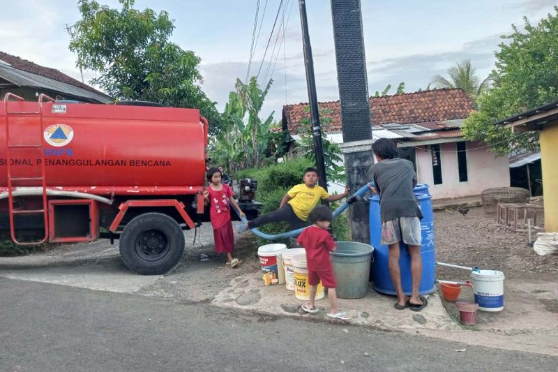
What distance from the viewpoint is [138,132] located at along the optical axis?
666cm

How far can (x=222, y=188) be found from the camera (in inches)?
271

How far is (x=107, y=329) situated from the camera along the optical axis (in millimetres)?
4289

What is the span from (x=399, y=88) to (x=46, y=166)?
1981 cm

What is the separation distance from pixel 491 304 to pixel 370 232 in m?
1.69

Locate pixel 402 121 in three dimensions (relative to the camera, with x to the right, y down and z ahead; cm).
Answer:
(493, -258, 1811)

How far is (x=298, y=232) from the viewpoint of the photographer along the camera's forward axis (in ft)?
20.6

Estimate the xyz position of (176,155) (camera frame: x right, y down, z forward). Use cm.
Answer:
(-151, -44, 669)

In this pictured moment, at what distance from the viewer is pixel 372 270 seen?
216 inches

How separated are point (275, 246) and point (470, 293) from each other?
110 inches

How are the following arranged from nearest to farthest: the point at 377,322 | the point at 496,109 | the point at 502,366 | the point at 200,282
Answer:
the point at 502,366 → the point at 377,322 → the point at 200,282 → the point at 496,109

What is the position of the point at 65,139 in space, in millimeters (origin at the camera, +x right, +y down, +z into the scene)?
(-3012, -651, 6426)

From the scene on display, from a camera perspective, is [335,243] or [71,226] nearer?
[335,243]

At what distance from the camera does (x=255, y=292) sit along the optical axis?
17.9ft

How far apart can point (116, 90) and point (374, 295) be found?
10.1 m

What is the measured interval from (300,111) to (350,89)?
12.1m

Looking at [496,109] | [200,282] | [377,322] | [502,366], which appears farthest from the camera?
[496,109]

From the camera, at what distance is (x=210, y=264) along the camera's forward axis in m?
7.36

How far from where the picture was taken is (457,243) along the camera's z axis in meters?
10.1

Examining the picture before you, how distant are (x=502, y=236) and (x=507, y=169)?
8104 millimetres

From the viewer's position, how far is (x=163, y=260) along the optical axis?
6668mm

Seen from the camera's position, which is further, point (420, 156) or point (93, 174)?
point (420, 156)

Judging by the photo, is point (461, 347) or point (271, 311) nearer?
point (461, 347)
